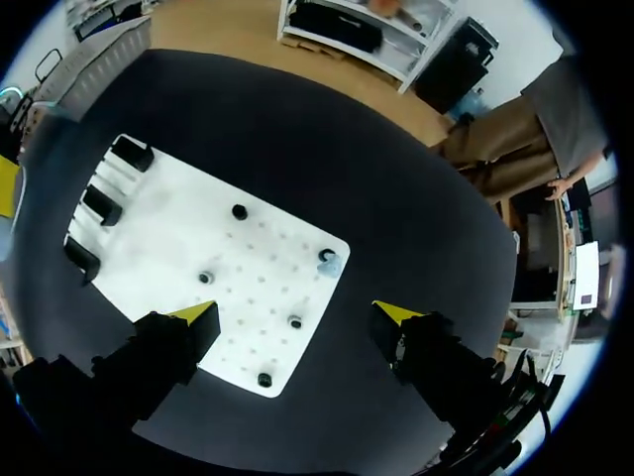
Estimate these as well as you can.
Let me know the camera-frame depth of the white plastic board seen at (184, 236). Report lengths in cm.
16.0cm
